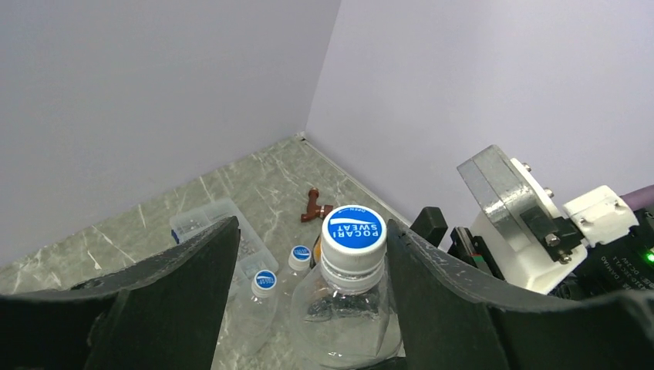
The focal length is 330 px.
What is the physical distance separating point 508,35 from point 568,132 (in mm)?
214

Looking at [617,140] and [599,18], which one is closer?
[599,18]

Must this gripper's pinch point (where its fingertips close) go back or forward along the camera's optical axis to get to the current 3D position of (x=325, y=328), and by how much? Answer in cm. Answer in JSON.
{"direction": "forward", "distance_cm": 2.6}

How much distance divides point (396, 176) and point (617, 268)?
0.737 metres

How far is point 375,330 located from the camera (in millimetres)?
176

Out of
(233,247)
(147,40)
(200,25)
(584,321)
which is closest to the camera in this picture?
(584,321)

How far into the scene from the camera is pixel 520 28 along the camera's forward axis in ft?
1.972

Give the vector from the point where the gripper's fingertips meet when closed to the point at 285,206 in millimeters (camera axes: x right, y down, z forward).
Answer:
(-92, 29, 665)

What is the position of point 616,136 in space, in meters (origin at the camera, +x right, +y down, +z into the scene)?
(0.511, -0.090, 0.579)

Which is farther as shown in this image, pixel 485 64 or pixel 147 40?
pixel 485 64

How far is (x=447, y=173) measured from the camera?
812mm

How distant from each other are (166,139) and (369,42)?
509 millimetres

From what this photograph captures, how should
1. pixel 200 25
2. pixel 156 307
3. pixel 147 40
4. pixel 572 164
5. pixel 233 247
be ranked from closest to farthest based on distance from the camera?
pixel 156 307 < pixel 233 247 < pixel 147 40 < pixel 200 25 < pixel 572 164

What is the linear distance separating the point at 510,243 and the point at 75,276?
67.9cm

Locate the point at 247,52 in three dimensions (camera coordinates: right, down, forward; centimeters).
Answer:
(-16.2, -27.7, 68.1)

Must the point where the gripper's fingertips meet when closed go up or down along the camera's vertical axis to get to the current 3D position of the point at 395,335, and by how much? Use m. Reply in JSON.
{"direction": "down", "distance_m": 0.066}

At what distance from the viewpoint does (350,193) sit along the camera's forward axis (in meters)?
0.910

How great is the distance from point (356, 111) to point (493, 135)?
35.0 centimetres

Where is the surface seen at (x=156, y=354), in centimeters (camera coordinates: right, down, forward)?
(-3.9, 3.9, 7.7)

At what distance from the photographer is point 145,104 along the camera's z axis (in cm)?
58.0

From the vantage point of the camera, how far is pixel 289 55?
0.784m

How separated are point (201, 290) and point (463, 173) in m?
0.138

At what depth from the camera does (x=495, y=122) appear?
695 millimetres

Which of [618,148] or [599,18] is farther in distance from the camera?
[618,148]

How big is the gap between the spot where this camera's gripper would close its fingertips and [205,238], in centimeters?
5.0

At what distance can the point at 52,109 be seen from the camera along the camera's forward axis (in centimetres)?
47.3

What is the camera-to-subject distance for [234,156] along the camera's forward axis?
2.826 ft
